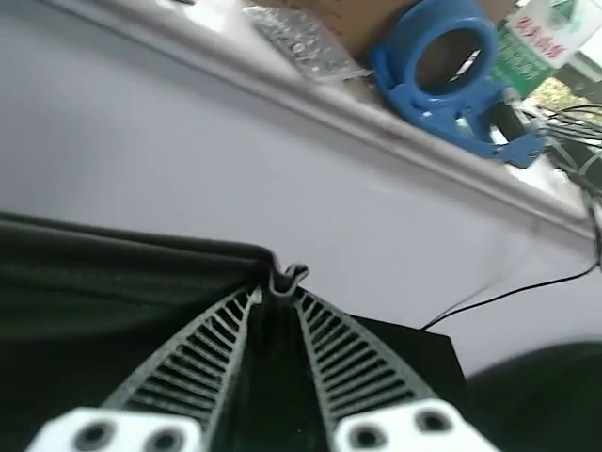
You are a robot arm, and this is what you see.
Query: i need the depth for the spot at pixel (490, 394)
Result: The distance between the lens and the spot at pixel (490, 394) is 64.3 centimetres.
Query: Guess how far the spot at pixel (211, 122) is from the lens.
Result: From the viewpoint of this photo, the spot at pixel (211, 122) is 30.4 centimetres away.
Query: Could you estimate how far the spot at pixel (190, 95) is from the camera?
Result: In this image, the depth of the spot at pixel (190, 95) is roughly 28.7 centimetres.
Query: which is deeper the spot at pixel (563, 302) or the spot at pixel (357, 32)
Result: Between the spot at pixel (357, 32) and the spot at pixel (563, 302), the one that lies farther from the camera is the spot at pixel (563, 302).
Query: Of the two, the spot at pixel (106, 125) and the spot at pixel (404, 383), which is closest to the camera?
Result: Of the spot at pixel (106, 125) and the spot at pixel (404, 383), the camera is closer to the spot at pixel (404, 383).
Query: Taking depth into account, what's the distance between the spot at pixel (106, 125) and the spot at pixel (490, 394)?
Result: Measured point to point, the spot at pixel (106, 125) and the spot at pixel (490, 394) are 63.6 centimetres apart.
